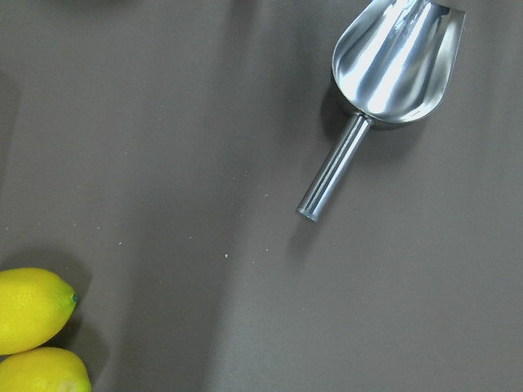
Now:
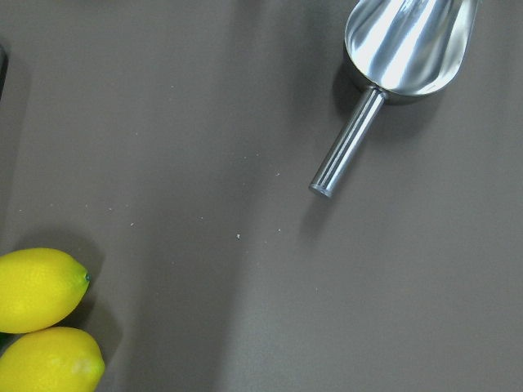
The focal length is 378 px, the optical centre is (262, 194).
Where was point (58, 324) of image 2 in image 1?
[44, 345]
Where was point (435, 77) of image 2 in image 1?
[420, 103]
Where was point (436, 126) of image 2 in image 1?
[421, 149]
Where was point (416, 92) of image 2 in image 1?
[401, 118]
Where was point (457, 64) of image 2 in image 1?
[440, 91]
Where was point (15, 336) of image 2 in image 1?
[2, 358]
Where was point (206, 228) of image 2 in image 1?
[194, 248]
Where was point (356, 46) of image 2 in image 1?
[343, 72]
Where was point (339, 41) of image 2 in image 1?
[327, 65]
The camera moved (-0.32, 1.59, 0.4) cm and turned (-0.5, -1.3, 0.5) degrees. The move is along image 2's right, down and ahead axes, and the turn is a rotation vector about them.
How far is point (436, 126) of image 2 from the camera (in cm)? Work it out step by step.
In image 1: (421, 149)
Lens distortion: small
Corrected for the turn = (421, 149) rotated by (0.5, 1.3, -0.5) degrees = (431, 144)
Shift in y = 144 - 126 = 18 px
Pixels from centre = 144 - 194 = -50 px
Depth = (focal length × move down - pixels from centre × move ahead) / shift = (378 × 1.59 - (-50) × 0.4) / 18 = (601.02 - (-20)) / 18 = 621.02 / 18 = 34.5 cm
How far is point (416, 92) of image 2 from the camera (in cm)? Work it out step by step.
In image 1: (401, 118)
Lens distortion: small
Corrected for the turn = (401, 118) rotated by (0.5, 1.3, -0.5) degrees = (410, 113)
Shift in y = 113 - 92 = 21 px
Pixels from centre = 113 - 194 = -81 px
Depth = (focal length × move down - pixels from centre × move ahead) / shift = (378 × 1.59 - (-81) × 0.4) / 21 = (601.02 - (-32.4)) / 21 = 633.42 / 21 = 30.2 cm
